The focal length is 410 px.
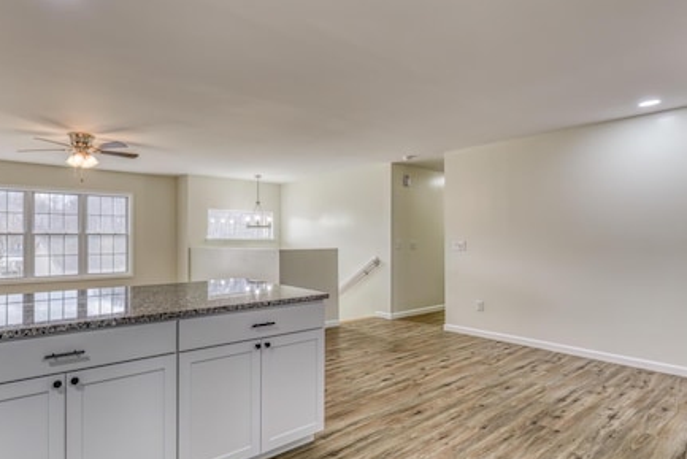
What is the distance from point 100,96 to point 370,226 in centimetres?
454

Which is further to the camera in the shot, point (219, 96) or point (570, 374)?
point (570, 374)

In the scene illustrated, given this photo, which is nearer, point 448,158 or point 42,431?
point 42,431

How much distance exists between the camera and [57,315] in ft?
5.55

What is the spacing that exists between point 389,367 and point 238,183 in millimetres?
5337

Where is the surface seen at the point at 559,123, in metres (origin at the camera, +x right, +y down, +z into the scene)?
(2.15, -1.08, 4.53)

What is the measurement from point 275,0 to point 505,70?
5.86 ft

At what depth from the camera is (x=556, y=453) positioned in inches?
104

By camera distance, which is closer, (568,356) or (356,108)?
(356,108)

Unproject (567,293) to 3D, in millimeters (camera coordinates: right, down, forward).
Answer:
(2367, 684, 4812)

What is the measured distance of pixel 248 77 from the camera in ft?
9.65

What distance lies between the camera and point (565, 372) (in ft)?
13.7

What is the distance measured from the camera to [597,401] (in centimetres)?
349

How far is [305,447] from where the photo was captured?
8.27 ft

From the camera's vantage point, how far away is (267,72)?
2871 mm

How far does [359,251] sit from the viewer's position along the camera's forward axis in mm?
7063

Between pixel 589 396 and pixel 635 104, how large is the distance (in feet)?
8.29

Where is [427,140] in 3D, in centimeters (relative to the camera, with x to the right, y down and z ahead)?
(97, -107, 516)

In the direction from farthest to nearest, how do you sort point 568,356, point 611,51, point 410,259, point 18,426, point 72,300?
point 410,259 > point 568,356 > point 611,51 > point 72,300 > point 18,426

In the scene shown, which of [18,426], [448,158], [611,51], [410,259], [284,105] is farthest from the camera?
[410,259]

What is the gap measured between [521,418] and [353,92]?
2720 mm

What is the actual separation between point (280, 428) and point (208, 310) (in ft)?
2.83

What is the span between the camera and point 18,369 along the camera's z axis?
4.79ft
